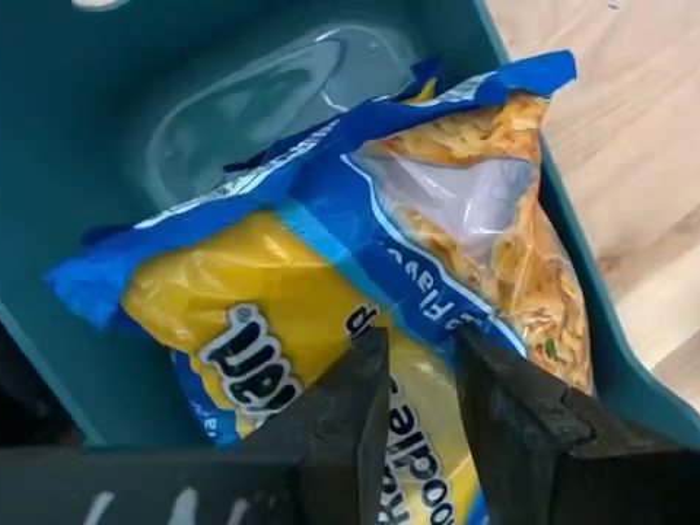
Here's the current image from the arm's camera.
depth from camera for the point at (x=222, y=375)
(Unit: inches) 4.1 in.
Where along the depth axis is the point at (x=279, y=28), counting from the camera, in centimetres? 17.0 cm.
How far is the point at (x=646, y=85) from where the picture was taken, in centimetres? 17.5 cm.
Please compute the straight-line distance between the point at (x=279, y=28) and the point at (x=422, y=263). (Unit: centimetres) 11.6 cm.
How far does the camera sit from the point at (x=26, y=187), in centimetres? 13.9 cm.
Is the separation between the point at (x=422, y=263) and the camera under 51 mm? No.
